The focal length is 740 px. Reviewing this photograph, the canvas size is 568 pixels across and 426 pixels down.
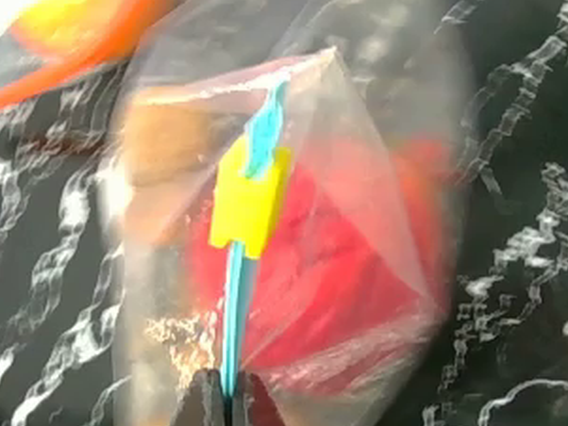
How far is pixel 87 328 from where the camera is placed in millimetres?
381

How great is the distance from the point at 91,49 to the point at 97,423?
0.598 ft

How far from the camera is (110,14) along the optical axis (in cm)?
34.5

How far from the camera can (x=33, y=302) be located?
40.7 centimetres

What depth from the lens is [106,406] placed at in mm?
361

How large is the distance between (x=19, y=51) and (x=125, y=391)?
0.185m

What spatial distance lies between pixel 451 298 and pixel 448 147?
2.47 inches

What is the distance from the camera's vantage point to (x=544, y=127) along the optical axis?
0.963 feet

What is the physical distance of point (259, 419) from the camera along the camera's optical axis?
109mm

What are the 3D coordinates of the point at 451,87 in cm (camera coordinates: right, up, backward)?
(6.9, 5.1, -31.7)

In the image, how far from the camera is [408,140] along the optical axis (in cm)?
31.7

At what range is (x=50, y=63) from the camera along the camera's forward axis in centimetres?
36.9

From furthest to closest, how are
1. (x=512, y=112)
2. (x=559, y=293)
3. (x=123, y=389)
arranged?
(x=123, y=389) > (x=512, y=112) > (x=559, y=293)

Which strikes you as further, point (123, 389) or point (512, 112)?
point (123, 389)

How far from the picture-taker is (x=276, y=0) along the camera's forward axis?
375mm

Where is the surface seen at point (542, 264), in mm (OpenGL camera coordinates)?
(95, -20, -278)

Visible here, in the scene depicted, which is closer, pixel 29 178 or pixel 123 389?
pixel 123 389

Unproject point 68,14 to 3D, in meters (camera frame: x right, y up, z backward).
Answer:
(-0.101, 0.093, -0.351)

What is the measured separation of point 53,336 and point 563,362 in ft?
0.850

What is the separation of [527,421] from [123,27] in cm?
24.7

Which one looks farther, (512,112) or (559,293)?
(512,112)

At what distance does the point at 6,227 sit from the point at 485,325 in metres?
0.289

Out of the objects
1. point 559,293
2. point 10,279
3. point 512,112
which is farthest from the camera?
point 10,279
